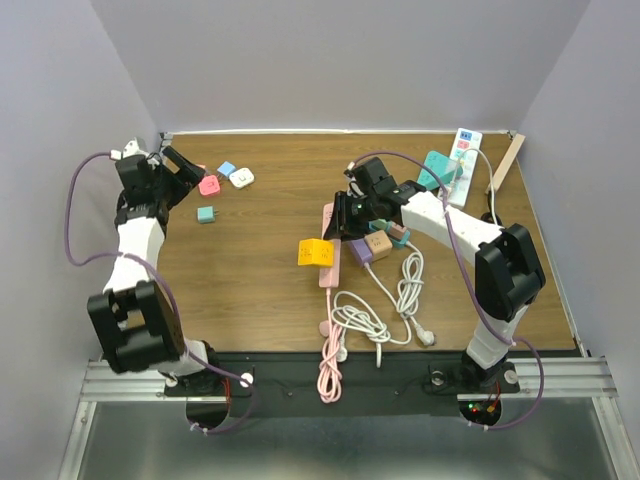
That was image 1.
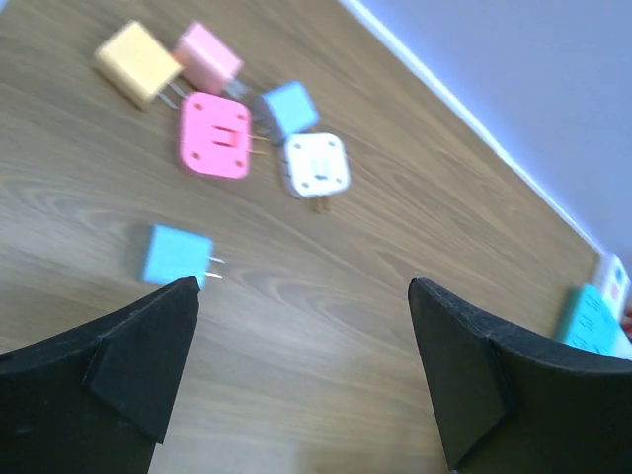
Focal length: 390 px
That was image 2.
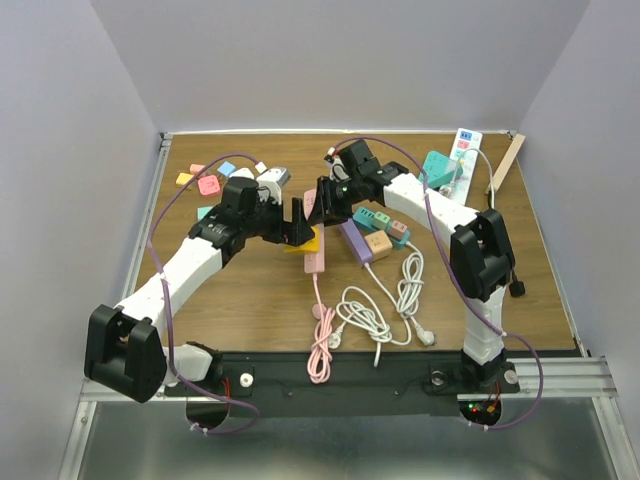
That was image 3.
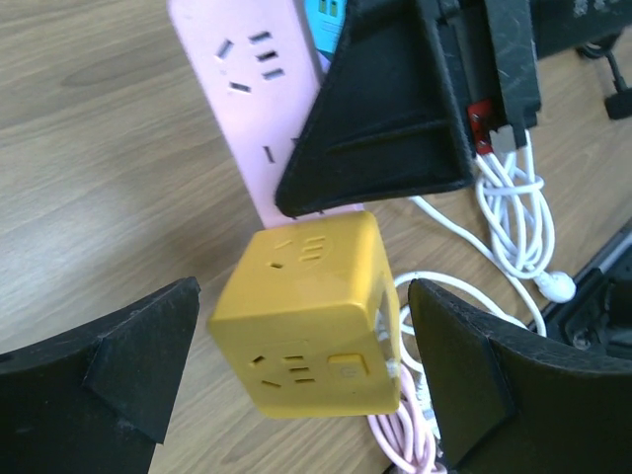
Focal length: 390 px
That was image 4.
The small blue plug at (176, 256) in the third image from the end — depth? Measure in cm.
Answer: 27.2
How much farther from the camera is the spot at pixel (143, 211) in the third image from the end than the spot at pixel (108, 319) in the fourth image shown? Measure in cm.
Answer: 18.6
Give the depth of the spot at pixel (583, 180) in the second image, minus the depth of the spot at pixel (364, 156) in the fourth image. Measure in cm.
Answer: 47.5
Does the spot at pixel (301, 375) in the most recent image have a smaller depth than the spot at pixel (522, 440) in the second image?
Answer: no
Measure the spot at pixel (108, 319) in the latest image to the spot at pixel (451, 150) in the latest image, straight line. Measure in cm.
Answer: 11.3
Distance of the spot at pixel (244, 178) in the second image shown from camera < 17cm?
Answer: no
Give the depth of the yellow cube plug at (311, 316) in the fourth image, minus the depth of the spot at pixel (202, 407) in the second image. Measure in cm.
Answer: -18.3
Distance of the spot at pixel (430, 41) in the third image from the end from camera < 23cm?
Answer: no
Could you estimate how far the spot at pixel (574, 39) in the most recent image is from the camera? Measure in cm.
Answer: 11.9
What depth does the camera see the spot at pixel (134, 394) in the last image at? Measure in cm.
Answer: 10.0
